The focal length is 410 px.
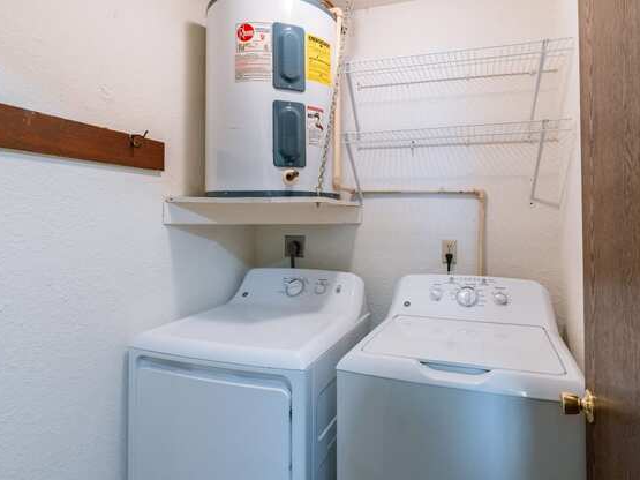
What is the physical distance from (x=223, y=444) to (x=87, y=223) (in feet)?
2.54

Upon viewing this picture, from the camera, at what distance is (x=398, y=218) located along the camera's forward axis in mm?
1974

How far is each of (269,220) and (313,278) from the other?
0.33 m

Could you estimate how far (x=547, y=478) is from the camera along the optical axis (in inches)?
37.6

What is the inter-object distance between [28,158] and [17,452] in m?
0.76

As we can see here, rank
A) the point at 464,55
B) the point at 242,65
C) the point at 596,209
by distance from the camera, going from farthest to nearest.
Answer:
the point at 464,55 > the point at 242,65 > the point at 596,209

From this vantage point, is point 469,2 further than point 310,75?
Yes

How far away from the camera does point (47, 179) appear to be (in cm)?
108

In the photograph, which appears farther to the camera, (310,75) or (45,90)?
(310,75)

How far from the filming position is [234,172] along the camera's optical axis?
4.81 feet

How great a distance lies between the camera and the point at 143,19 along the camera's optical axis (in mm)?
1399

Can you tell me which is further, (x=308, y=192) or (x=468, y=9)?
(x=468, y=9)

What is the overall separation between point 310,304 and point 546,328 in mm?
890

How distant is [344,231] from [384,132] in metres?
0.52

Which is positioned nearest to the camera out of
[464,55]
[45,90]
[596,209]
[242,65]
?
[596,209]

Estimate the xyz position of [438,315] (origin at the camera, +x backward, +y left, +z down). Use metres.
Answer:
(-1.58, -0.46, 0.29)

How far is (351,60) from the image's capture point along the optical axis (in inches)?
79.8

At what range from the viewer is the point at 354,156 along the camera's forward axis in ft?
6.71

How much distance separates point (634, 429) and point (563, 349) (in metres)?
0.71

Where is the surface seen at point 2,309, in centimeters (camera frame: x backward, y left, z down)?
(-98, 79, 17)

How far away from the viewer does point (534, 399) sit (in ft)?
3.17

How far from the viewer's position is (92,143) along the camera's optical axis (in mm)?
1193

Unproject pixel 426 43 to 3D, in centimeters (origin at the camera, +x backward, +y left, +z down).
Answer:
(-191, -49, -92)
